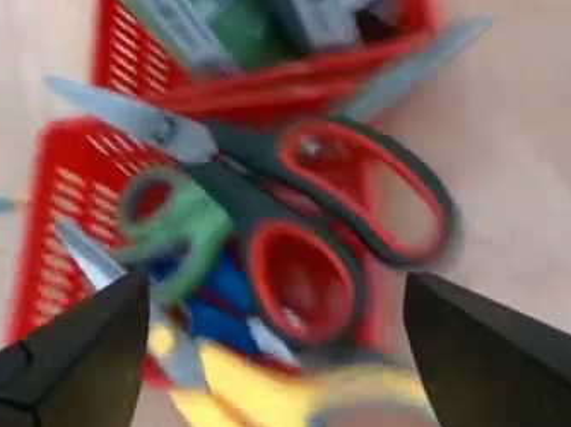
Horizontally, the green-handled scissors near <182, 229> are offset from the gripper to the left.
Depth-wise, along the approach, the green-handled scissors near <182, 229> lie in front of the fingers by 10 cm.
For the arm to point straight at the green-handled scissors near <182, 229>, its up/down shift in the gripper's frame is 3 cm down.
